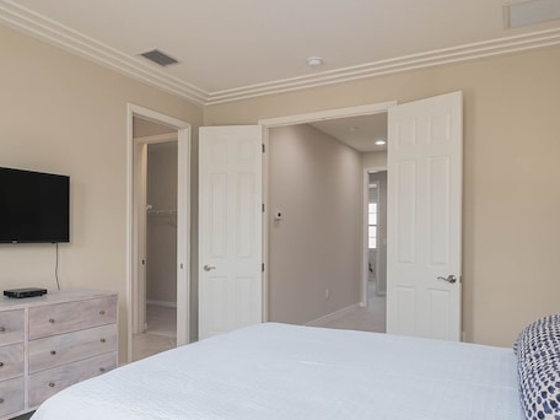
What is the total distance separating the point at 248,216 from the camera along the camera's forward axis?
439cm

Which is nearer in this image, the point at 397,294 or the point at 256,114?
the point at 397,294

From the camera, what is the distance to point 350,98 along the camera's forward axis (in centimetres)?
419

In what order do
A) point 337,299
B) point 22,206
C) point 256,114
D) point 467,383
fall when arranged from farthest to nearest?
1. point 337,299
2. point 256,114
3. point 22,206
4. point 467,383

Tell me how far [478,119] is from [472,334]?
5.65ft

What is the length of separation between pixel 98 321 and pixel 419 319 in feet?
8.12

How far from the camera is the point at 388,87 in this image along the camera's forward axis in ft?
13.2

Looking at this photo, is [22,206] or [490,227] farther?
[490,227]

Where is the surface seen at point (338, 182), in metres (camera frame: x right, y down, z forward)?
(0.87, -0.41, 6.75)

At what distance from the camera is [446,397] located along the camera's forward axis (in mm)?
1427

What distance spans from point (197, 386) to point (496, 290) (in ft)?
9.39

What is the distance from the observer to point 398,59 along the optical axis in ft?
12.4

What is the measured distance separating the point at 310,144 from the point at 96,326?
376 centimetres

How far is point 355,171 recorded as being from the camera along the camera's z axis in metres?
7.46

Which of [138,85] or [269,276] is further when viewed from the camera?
[269,276]

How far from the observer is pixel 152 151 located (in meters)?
7.36

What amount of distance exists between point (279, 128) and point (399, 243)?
214 centimetres

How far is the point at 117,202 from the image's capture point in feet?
12.2

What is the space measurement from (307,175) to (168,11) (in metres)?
3.24

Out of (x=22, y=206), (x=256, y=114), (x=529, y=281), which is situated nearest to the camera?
(x=22, y=206)

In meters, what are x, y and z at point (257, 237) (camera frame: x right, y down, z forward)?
(-0.23, 0.28, 4.35)

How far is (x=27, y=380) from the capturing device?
2.51 m

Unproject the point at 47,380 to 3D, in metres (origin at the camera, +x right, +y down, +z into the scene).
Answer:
(-1.45, 1.06, 2.62)
